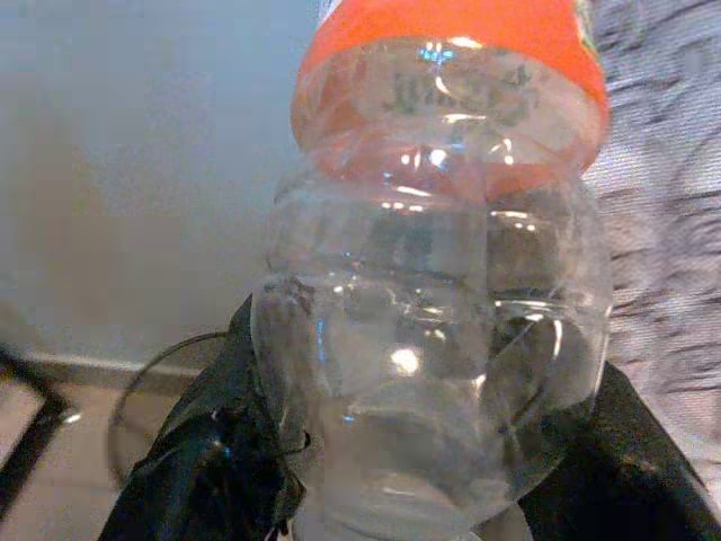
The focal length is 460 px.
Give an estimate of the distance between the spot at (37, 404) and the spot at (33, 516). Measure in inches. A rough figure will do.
7 inches
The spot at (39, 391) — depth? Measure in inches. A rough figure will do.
33 inches
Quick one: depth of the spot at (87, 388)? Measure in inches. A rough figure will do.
34 inches
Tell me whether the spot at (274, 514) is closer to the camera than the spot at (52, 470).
yes
